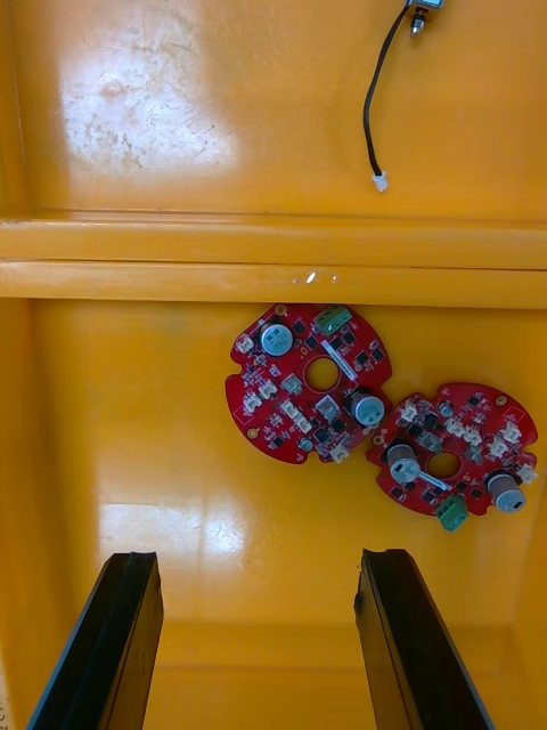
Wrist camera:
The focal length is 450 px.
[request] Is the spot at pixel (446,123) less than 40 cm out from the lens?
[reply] yes
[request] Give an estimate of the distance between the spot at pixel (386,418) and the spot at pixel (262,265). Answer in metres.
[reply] Roughly 0.129 m.
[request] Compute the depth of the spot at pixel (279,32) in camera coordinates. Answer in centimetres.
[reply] I'd say 21.0 cm.
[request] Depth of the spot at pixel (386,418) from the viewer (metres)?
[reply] Its depth is about 0.257 m.
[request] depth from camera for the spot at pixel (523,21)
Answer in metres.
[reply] About 0.208 m.
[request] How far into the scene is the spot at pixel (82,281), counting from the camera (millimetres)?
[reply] Close to 179 mm.
